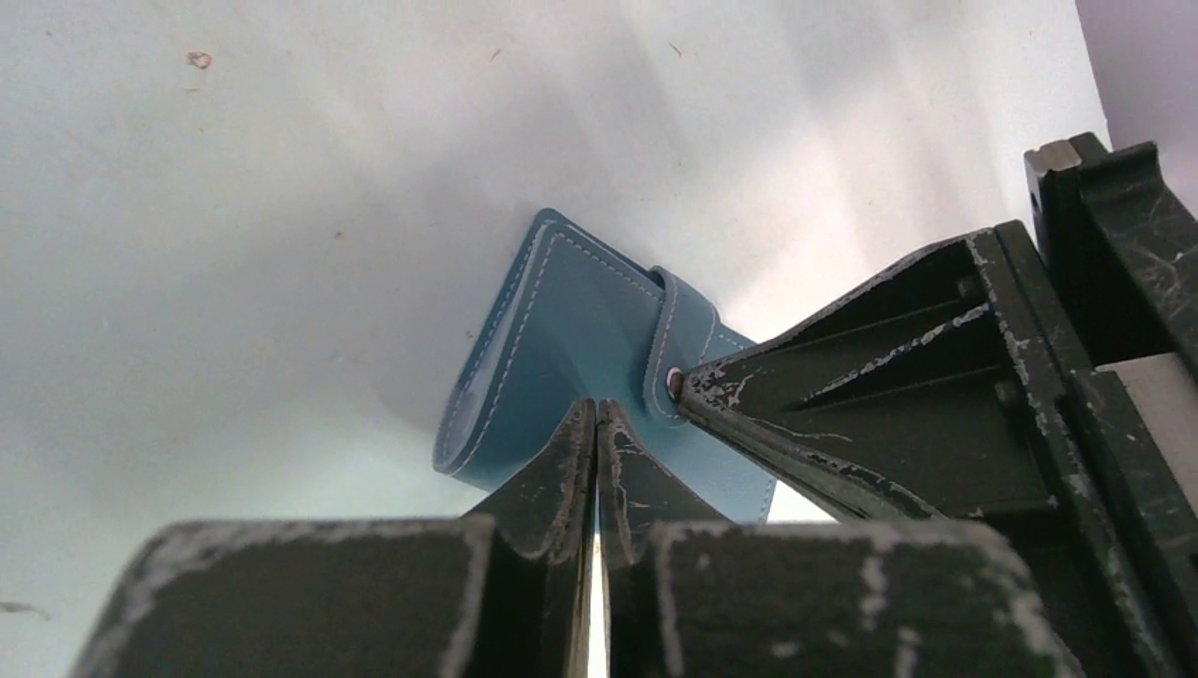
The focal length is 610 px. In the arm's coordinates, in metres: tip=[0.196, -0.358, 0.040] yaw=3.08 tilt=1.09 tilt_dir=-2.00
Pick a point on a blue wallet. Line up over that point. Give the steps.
Blue wallet: pixel (579, 339)
Going straight down, the gripper lands at: (535, 411)
Offset right in the image ≈ 0.000 m
Offset up in the image ≈ 0.018 m
Image right, in the arm's axes = (cos(yaw), sin(yaw)) = (cos(3.08), sin(3.08)) = (-0.998, 0.062)
Image up, in the arm's axes = (-sin(yaw), cos(yaw)) = (-0.062, -0.998)
Move = offset right × image right + offset up × image up = 0.000 × (-0.998, 0.062) + 0.018 × (-0.062, -0.998) = (-0.001, -0.018) m
Target = tip + move = (0.196, -0.358) + (-0.001, -0.018) = (0.195, -0.376) m
Length of the move = √((-0.001)² + (-0.018)²) = 0.018 m
Lined up before moving (within 0.02 m)? 0.018 < 0.02, so yes
